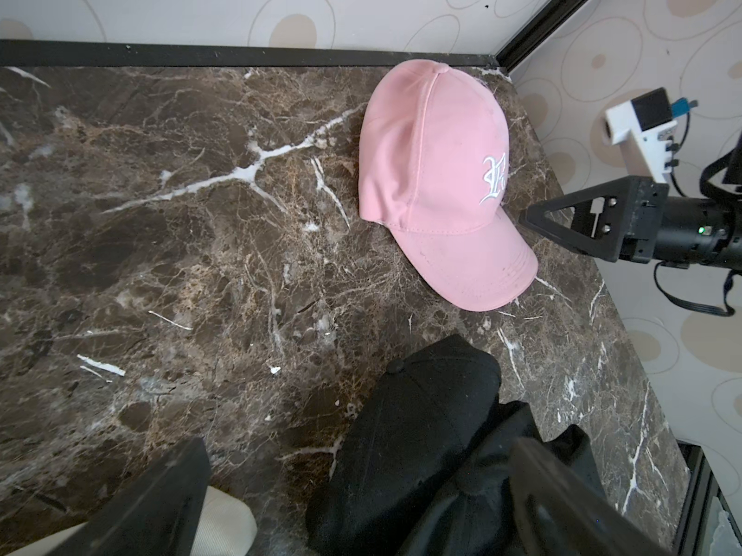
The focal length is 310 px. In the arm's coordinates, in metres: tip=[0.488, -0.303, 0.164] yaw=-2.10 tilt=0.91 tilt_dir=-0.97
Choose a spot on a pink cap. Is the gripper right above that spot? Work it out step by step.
Pink cap: at (435, 128)
Spot straight below the gripper: (255, 416)
Offset right in the picture ≈ 0.111 m
Offset up in the picture ≈ 0.212 m
Picture right, in the arm's axes = (cos(yaw), sin(yaw)) = (cos(-2.10), sin(-2.10)) = (-0.505, -0.863)
Picture up, in the arm's axes = (-sin(yaw), cos(yaw)) = (0.863, -0.505)
Move = offset right × picture right + offset up × picture up = 0.111 × (-0.505, -0.863) + 0.212 × (0.863, -0.505) = (0.127, -0.203) m
Target = tip + move = (0.488, -0.303) + (0.127, -0.203) = (0.615, -0.506) m
Distance to move = √(0.127² + (-0.203)²) = 0.239 m
Lined up (within 0.02 m)? 0.239 ≥ 0.02, so no
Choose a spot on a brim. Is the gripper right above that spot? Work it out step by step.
Brim: at (478, 267)
Spot straight below the gripper: (255, 416)
Offset right in the picture ≈ 0.208 m
Offset up in the picture ≈ 0.129 m
Picture right, in the arm's axes = (cos(yaw), sin(yaw)) = (cos(-2.10), sin(-2.10)) = (-0.505, -0.863)
Picture up, in the arm's axes = (-sin(yaw), cos(yaw)) = (0.863, -0.505)
Move = offset right × picture right + offset up × picture up = 0.208 × (-0.505, -0.863) + 0.129 × (0.863, -0.505) = (0.006, -0.245) m
Target = tip + move = (0.488, -0.303) + (0.006, -0.245) = (0.494, -0.548) m
Distance to move = √(0.006² + (-0.245)²) = 0.245 m
Lined up (within 0.02 m)? 0.245 ≥ 0.02, so no
